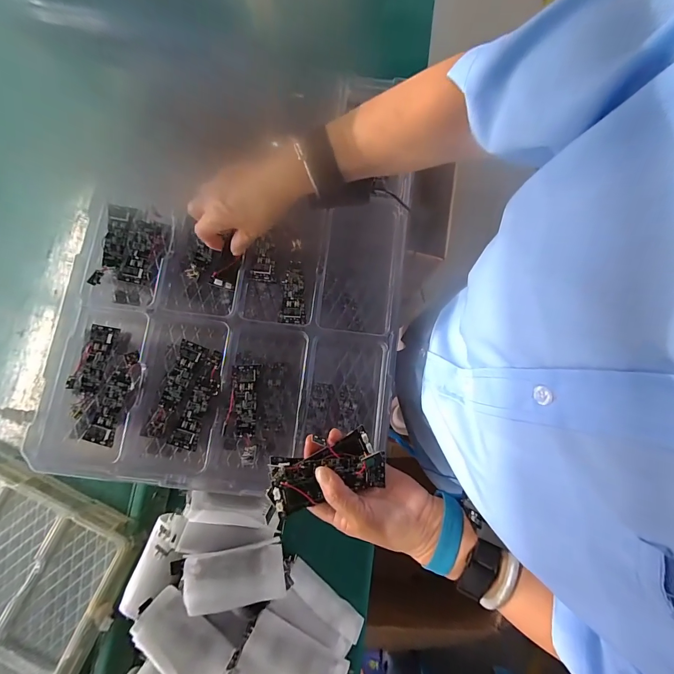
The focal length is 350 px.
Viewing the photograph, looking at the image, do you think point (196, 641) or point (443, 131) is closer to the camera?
point (443, 131)

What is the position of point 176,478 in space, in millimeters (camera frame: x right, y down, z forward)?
(-185, 162, 403)

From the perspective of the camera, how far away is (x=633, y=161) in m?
0.169

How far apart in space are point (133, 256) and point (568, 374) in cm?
46.9

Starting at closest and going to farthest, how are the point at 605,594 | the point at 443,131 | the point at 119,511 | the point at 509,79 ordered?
the point at 605,594
the point at 509,79
the point at 443,131
the point at 119,511

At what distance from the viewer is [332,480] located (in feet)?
1.056

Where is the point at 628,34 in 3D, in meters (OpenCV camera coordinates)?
(0.152, -0.158, 0.176)

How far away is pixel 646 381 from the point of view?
0.148 meters

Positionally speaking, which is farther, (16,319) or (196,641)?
(16,319)

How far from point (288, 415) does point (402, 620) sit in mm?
799

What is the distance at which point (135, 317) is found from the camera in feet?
1.457

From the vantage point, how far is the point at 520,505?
21.6cm

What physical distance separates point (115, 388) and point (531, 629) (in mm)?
480

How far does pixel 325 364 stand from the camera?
1.414ft

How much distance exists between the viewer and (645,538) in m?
0.159

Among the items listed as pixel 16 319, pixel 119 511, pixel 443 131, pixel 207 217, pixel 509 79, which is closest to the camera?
pixel 509 79

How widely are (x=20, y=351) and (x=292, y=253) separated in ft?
1.554

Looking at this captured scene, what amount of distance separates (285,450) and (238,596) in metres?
0.188

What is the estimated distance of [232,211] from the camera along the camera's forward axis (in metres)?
0.360

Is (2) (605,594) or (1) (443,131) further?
(1) (443,131)

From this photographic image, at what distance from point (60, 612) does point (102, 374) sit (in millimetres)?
347

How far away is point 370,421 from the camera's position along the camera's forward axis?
0.423 meters

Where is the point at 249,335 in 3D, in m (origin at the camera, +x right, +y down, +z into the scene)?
(-0.109, -0.002, 0.433)
